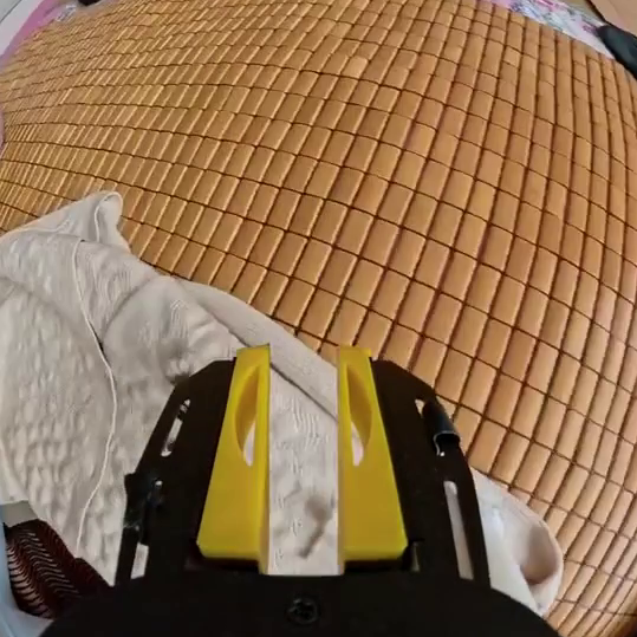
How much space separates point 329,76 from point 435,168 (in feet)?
0.506

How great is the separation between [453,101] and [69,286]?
420 millimetres

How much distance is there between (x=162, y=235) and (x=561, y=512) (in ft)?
1.413

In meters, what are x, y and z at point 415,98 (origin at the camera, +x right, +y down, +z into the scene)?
(0.094, -0.213, 0.276)

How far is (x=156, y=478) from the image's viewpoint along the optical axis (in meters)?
0.065

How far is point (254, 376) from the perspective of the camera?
100 mm

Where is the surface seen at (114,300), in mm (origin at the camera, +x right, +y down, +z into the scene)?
(-189, -20, 272)

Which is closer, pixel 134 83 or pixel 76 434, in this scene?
pixel 76 434

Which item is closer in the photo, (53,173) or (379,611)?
(379,611)

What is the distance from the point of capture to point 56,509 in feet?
0.825

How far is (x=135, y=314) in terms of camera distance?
0.265 meters

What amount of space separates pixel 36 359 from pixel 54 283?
0.092m

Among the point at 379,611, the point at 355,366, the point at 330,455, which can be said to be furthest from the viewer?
the point at 330,455

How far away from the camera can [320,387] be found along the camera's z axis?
9.18 inches

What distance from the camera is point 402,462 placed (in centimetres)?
7.2

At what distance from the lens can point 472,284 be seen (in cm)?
24.1

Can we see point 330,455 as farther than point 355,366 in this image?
Yes

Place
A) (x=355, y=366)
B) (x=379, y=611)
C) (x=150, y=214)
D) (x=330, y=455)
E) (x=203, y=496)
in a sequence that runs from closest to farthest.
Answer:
(x=379, y=611)
(x=203, y=496)
(x=355, y=366)
(x=330, y=455)
(x=150, y=214)

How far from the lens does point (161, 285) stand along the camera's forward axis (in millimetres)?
266

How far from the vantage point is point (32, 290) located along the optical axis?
291mm

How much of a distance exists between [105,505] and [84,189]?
35.7 cm

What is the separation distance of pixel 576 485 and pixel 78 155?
644 millimetres

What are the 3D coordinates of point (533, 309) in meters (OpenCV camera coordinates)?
(0.168, -0.011, 0.229)
